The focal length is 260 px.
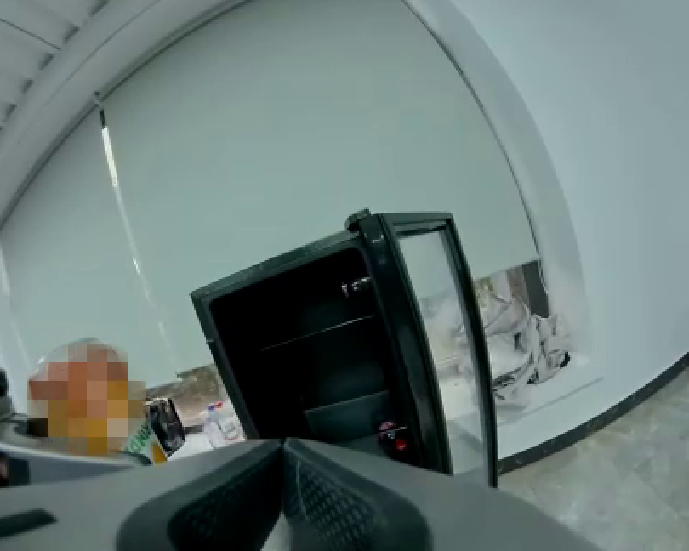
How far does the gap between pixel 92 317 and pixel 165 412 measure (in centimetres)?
79.6

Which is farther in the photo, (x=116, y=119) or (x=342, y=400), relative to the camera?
(x=116, y=119)

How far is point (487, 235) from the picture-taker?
1039mm

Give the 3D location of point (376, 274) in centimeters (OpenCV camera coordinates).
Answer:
(5.4, -0.2, 44.0)

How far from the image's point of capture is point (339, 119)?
1057 millimetres

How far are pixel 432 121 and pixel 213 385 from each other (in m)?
1.666

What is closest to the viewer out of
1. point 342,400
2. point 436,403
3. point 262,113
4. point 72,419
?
point 72,419

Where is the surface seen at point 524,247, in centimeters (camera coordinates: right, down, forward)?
(76.3, -13.8, 103.2)

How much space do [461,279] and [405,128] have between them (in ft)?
2.321

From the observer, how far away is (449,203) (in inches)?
41.07

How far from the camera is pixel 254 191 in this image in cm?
107.5

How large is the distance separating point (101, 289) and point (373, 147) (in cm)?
165.4

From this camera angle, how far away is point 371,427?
76.7 centimetres

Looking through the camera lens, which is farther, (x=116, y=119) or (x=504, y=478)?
(x=116, y=119)

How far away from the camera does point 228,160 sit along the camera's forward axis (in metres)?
1.078

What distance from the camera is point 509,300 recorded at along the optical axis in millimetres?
949

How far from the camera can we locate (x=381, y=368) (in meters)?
0.789
